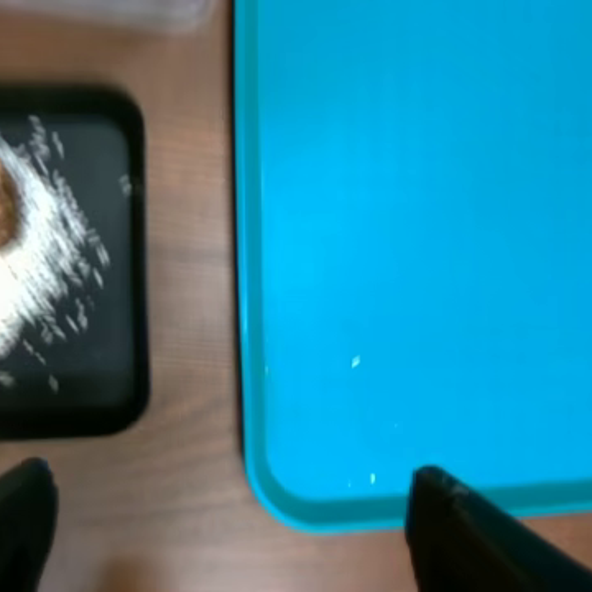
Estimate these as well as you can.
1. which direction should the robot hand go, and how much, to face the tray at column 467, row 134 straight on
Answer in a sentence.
The in-plane displacement between the gripper axis and the tray at column 467, row 134 amounts to 0.152 m to the right and 0.016 m up.
